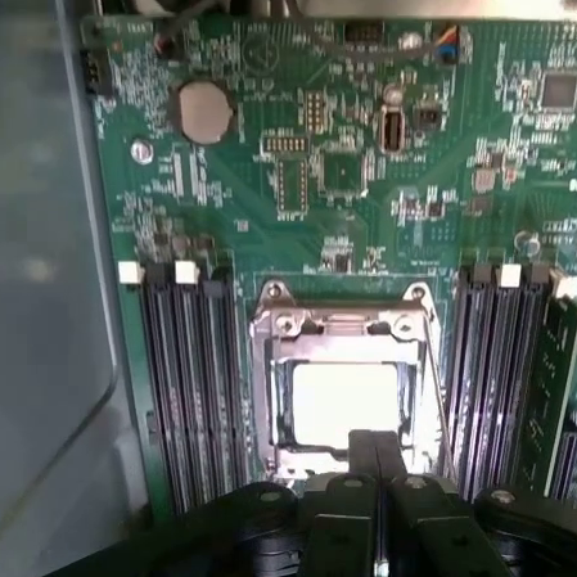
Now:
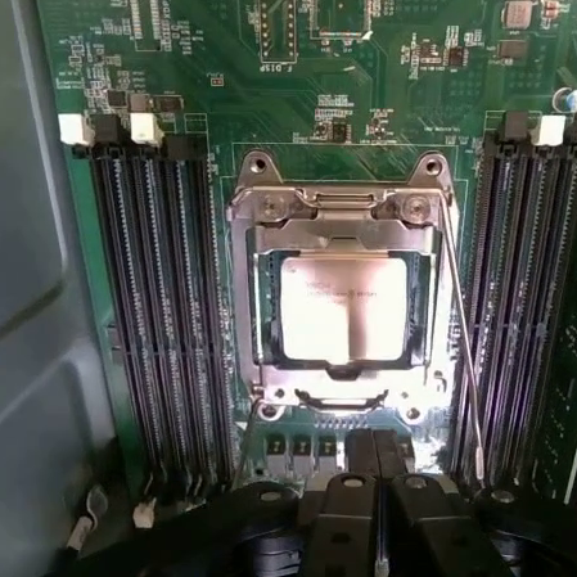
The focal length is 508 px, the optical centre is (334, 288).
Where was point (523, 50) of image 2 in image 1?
[489, 205]
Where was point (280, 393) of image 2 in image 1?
[291, 471]
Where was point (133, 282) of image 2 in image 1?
[169, 380]
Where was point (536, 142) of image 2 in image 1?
[499, 283]
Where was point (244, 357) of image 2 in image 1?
[261, 440]
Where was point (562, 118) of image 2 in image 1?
[518, 267]
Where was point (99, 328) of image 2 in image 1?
[139, 416]
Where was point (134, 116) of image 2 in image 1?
[178, 264]
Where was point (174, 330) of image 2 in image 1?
[202, 417]
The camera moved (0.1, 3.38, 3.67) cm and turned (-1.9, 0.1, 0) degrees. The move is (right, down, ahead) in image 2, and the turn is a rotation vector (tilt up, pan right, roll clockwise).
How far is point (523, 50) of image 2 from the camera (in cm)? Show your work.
Match in image 1: (489, 205)
Lens distortion: small
Without the rotation = (489, 205) rotated by (1.9, -0.1, 0) degrees = (489, 188)
Disparity in y = 188 - 50 = 138 px
Pixels from centre = 188 - 288 = -100 px
Depth = (focal length * move down - pixels from centre * move ahead) / disparity = (508 * 3.38 - (-100) * 3.67) / 138 = (1717.04 - (-367)) / 138 = 2084.04 / 138 = 15.1 cm
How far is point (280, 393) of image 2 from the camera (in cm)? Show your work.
Match in image 1: (291, 471)
Lens distortion: small
Without the rotation = (291, 471) rotated by (1.9, -0.1, 0) degrees = (291, 452)
Disparity in y = 452 - 393 = 59 px
Pixels from centre = 452 - 288 = 164 px
Depth = (focal length * move down - pixels from centre * move ahead) / disparity = (508 * 3.38 - 164 * 3.67) / 59 = (1717.04 - 601.88) / 59 = 1115.16 / 59 = 18.9 cm
